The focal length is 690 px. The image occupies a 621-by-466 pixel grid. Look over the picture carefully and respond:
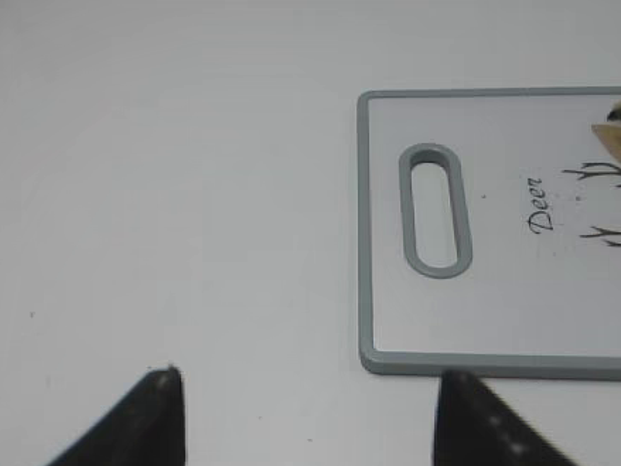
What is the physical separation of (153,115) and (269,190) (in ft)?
0.41

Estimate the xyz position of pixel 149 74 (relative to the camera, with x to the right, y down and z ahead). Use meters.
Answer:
(-0.130, -0.127, 0.558)

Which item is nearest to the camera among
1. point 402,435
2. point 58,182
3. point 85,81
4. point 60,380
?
point 402,435

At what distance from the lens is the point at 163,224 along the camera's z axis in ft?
1.49

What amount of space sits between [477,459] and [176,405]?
0.152 ft

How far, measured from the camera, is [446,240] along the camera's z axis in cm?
43.0

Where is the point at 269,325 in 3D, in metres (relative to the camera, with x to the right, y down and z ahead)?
(-0.024, 0.053, 0.399)

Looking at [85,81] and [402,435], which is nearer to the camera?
[402,435]

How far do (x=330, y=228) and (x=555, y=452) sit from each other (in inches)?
13.91

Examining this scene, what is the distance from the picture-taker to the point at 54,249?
1.458ft

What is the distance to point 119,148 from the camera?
0.50 m

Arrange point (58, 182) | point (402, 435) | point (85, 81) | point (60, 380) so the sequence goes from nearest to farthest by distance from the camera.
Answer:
point (402, 435) → point (60, 380) → point (58, 182) → point (85, 81)

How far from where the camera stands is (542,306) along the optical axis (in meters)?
0.40

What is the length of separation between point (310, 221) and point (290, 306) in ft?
0.22

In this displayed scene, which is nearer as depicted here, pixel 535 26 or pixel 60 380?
pixel 60 380

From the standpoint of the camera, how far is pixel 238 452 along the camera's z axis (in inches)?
13.84

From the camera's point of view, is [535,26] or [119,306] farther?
[535,26]

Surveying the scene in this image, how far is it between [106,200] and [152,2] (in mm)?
242

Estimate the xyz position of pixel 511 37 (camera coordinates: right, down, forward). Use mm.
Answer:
(160, -155, 560)

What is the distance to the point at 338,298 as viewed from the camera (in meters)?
0.41

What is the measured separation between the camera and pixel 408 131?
19.45 inches

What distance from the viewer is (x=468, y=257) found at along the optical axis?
0.42 m

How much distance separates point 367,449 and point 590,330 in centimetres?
14.0
